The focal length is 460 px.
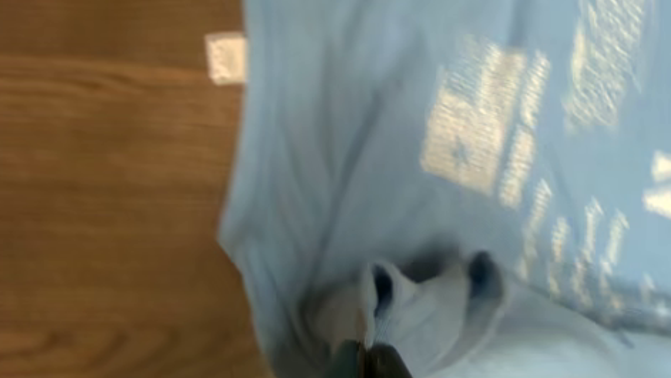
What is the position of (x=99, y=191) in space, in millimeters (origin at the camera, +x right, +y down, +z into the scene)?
(-139, 2, 283)

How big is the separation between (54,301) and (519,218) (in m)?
0.290

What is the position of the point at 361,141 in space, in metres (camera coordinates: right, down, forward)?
(0.016, -0.029, 0.287)

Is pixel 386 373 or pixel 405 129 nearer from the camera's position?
pixel 386 373

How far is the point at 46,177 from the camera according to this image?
281mm

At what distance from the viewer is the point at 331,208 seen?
11.31 inches

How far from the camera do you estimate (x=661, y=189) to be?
11.59 inches

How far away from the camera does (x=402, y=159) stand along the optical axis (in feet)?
0.945

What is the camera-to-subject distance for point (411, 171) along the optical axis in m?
0.289

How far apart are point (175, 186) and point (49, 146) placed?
7.5 centimetres

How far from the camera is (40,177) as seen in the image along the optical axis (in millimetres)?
281

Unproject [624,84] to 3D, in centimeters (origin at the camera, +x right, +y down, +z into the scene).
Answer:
(19.0, -6.9, 29.1)

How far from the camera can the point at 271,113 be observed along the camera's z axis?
0.933 feet

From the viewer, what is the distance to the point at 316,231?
0.288m

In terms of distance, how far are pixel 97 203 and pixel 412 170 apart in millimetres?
190

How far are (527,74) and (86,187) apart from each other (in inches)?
10.98

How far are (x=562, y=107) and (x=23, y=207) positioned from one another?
1.097 feet

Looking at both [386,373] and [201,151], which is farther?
[201,151]

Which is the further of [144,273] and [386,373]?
[144,273]

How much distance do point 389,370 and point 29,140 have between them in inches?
11.08

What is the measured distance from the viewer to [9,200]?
11.06 inches
